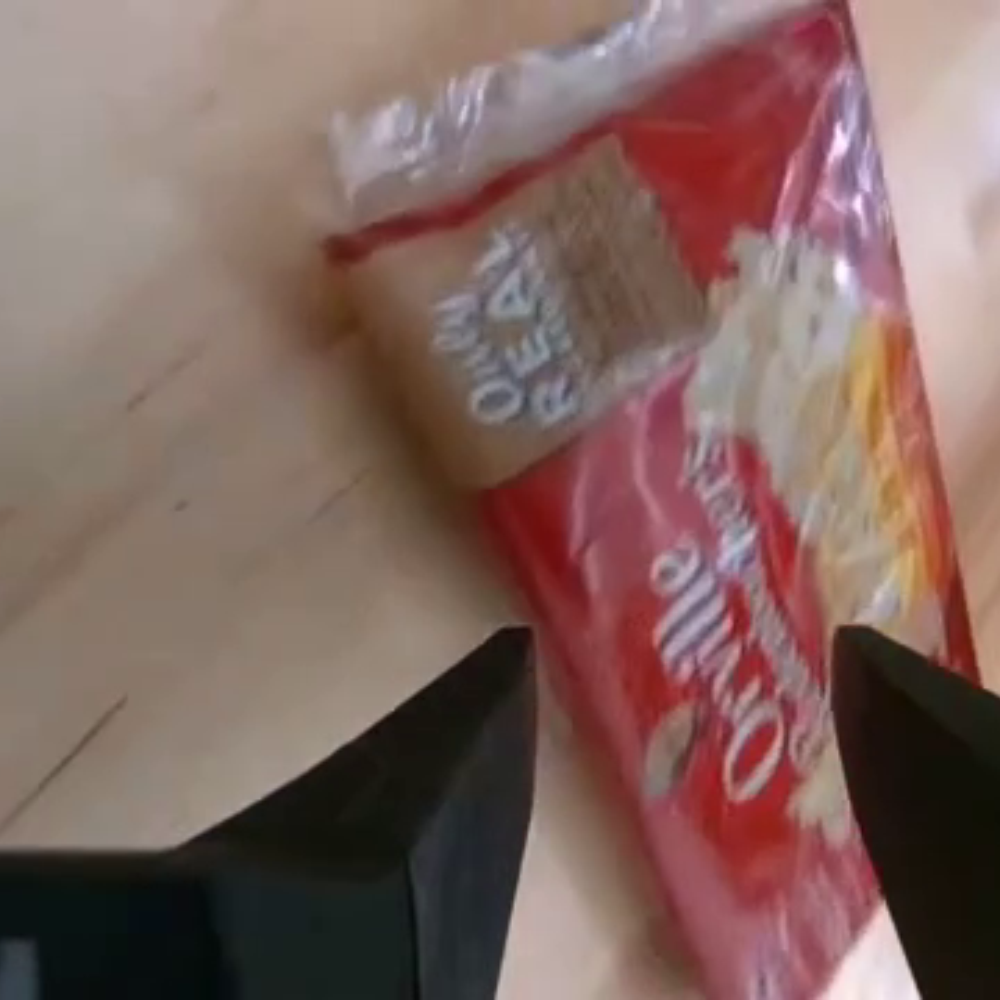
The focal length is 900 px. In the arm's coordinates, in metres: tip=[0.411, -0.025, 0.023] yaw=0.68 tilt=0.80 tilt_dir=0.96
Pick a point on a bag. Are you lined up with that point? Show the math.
Bag: at (673, 473)
Where the gripper would land if lowered straight down: (608, 632)
Error right in the image ≈ 0.011 m
Error up in the image ≈ 0.020 m
Image right, in the arm's axes = (cos(yaw), sin(yaw)) = (cos(0.68), sin(0.68)) = (0.778, 0.629)
Image up, in the arm's axes = (-sin(yaw), cos(yaw)) = (-0.629, 0.778)
Move = error right × image right + error up × image up = 0.011 × (0.778, 0.629) + 0.020 × (-0.629, 0.778) = (-0.004, 0.022) m
New position = tip + move = (0.411, -0.025) + (-0.004, 0.022) = (0.407, -0.003) m
Length of the move = √((-0.004)² + 0.022²) = 0.022 m
Lined up (within 0.02 m)? 0.022 ≥ 0.02, so no
